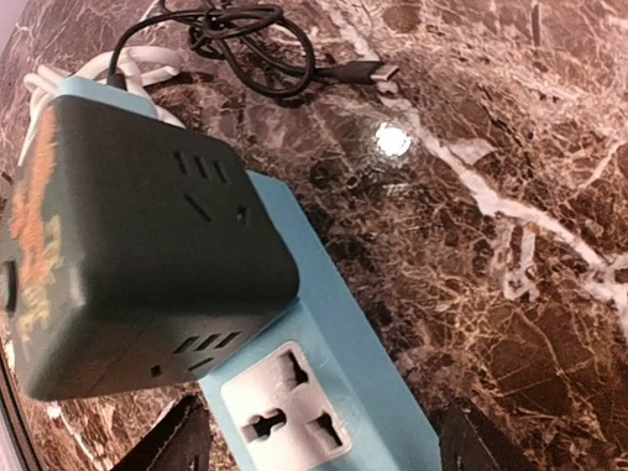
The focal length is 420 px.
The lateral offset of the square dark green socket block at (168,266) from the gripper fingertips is twenty-nine millimetres to the left.
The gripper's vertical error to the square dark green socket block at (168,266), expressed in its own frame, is forty-six millimetres up.
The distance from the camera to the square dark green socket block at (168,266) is seventy-two millimetres.
